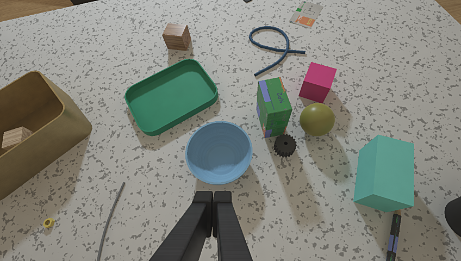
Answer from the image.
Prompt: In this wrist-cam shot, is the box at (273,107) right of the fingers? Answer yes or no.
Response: yes

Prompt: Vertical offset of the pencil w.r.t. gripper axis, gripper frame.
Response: down 119 mm

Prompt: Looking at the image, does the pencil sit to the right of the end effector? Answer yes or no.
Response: yes

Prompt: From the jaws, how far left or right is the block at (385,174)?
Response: right 220 mm

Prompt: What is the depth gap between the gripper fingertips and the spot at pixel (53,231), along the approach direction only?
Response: 206 mm

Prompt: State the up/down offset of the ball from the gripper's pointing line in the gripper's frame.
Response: up 41 mm

